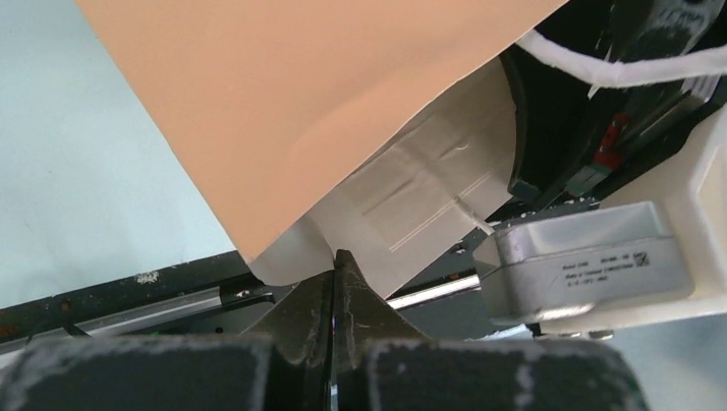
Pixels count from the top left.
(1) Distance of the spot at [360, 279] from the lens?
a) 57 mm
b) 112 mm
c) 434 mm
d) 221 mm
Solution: b)
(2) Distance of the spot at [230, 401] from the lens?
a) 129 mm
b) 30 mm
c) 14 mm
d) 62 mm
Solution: b)
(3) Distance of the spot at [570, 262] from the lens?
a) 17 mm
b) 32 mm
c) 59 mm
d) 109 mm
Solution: d)
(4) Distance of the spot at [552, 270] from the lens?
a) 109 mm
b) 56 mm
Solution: a)
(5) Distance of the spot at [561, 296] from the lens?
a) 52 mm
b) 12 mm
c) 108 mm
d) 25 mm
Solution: c)
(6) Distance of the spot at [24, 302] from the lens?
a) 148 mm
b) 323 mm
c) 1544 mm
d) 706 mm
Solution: b)
